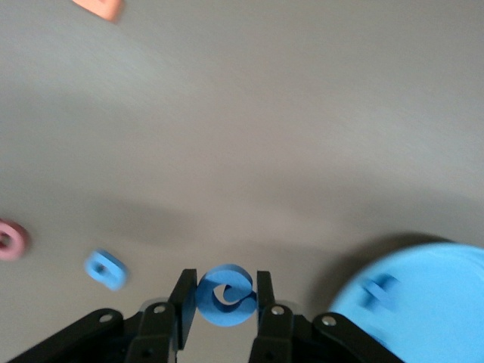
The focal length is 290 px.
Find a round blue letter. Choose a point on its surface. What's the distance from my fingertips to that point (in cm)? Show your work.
Where the fingertips would meet: pixel (225, 295), depth ~ 16.4 cm
Round blue letter: pixel (224, 296), depth ~ 15.1 cm
Forward = object depth - fingertip depth = 15.1 - 16.4 = -1.3 cm
Right of the fingertips ~ 0.0 cm
Down from the fingertips ~ -0.5 cm
Total distance = sqrt(forward**2 + right**2 + down**2) = sqrt((-1.3)**2 + 0.0**2 + (-0.5)**2) = 1.4 cm
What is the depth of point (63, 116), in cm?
23.8
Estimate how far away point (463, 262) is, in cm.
25.5
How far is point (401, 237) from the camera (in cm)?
26.1
